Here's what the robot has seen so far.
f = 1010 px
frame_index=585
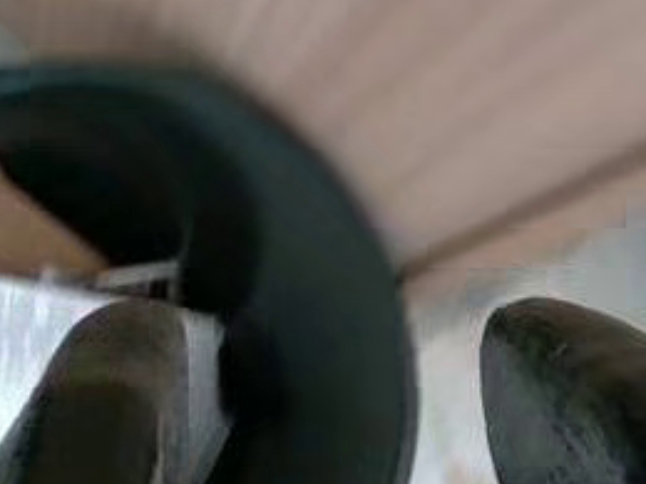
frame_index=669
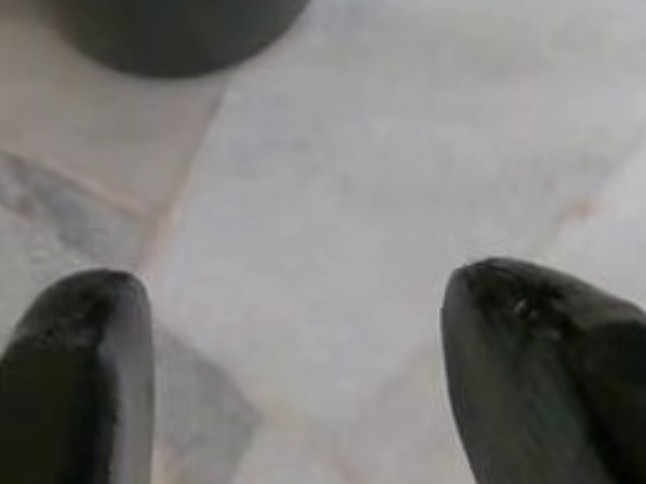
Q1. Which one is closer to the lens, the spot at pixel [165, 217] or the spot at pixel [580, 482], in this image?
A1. The spot at pixel [580, 482] is nearer.

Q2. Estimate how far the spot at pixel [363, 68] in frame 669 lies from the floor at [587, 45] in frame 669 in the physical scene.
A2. Estimated: 16.5 centimetres.

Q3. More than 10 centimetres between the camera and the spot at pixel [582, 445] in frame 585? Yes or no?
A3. No.

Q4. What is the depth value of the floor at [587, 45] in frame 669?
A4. It's about 78.0 centimetres away.

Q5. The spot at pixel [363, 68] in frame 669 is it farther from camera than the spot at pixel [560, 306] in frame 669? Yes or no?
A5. Yes.

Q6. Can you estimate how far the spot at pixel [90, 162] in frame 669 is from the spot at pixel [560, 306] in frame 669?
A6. They're about 68.7 centimetres apart.

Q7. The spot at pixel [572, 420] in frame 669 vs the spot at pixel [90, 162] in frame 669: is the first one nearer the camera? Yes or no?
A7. Yes.

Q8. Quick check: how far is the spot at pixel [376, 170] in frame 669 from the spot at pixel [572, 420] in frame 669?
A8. approx 67.8 centimetres

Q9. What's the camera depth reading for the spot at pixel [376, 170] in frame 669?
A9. Close to 74.8 centimetres.

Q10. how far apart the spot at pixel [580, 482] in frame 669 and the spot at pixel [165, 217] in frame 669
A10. roughly 67.4 centimetres

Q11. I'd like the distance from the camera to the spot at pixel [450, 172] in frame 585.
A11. 45.6 centimetres from the camera.

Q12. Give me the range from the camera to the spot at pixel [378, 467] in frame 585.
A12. Roughly 50.5 centimetres.

